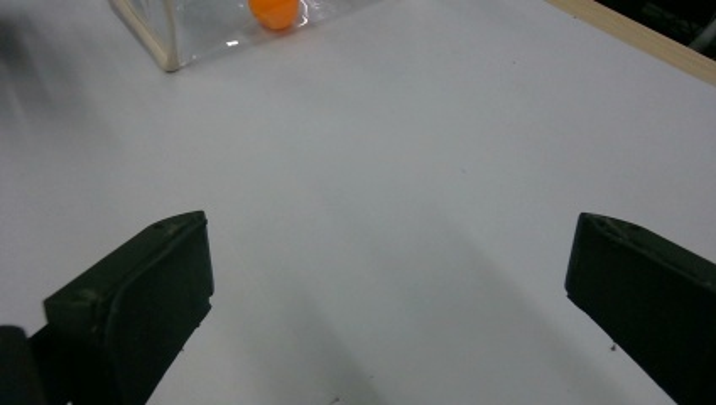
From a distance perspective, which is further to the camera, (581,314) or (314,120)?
(314,120)

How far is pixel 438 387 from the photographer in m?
0.16

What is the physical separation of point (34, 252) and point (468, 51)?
323 millimetres

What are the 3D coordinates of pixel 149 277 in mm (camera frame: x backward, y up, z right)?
(-63, -13, -36)

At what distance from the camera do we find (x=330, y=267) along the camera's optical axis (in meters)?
0.19

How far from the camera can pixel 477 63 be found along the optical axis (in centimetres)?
29.8

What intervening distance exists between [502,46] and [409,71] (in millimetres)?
93

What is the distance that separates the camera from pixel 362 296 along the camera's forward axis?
184mm

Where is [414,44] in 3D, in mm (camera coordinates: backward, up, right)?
(-307, 133, 49)

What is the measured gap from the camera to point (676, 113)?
27.5cm

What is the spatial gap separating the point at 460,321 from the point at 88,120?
0.26 metres

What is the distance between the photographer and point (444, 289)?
188mm

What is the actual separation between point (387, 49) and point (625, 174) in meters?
0.20

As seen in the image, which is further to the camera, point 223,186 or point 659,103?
point 659,103

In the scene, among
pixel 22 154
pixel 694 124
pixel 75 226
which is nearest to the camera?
pixel 75 226

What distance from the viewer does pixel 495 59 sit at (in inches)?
11.85

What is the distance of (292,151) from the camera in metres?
0.23
